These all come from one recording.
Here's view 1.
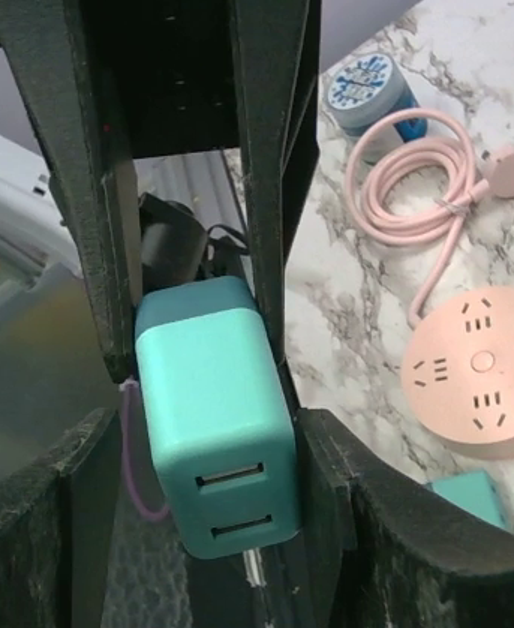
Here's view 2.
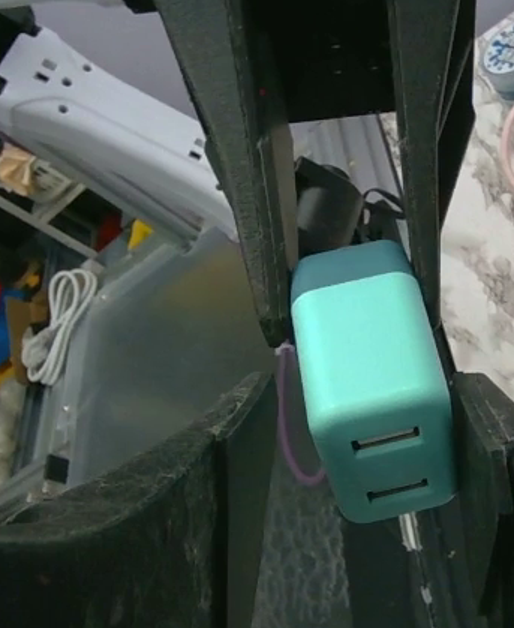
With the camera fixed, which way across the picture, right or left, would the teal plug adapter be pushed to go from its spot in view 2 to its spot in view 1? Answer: Left
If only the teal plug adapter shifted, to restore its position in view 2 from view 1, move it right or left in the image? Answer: Right
